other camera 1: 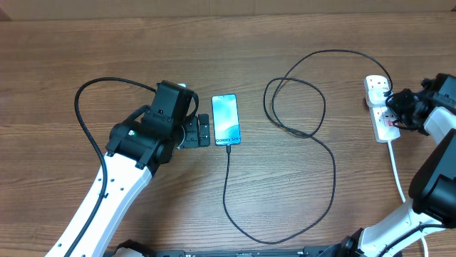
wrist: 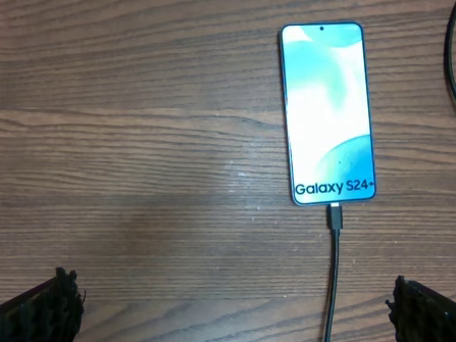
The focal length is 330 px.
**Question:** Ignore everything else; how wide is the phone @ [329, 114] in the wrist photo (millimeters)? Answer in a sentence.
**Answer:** That'd be about 75 mm.

